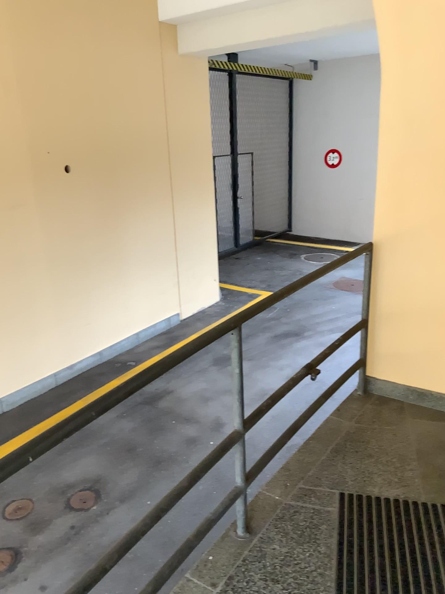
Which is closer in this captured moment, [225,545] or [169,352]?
[169,352]

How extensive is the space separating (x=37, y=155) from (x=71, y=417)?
406 centimetres

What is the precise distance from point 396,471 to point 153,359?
1530 mm

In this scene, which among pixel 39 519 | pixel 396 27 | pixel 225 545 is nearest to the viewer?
pixel 225 545

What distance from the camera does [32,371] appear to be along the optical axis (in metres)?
4.93

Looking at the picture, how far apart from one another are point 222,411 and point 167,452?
31.2 inches

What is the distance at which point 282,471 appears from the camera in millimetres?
2357

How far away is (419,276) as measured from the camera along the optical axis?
2.73 m

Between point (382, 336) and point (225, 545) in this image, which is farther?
point (382, 336)

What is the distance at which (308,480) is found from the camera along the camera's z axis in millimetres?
2283

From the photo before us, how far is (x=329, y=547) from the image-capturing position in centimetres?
191

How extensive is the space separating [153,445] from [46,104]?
3256 mm

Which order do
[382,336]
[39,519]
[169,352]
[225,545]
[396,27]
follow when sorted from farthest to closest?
[39,519] > [382,336] > [396,27] > [225,545] > [169,352]

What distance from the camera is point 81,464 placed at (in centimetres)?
389

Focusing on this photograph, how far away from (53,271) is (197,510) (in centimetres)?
291

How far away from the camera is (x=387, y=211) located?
8.84ft

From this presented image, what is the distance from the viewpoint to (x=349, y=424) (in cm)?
272

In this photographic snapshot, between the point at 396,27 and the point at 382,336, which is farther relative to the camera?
the point at 382,336

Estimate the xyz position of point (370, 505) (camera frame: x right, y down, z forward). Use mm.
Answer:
(639, 920, 2109)

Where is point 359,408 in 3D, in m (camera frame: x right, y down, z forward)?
(0.81, 0.69, 2.90)

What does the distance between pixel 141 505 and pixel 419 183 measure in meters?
2.72

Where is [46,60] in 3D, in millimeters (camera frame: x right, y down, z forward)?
(-1620, -2126, 4559)

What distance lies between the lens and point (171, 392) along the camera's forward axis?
4.95 metres
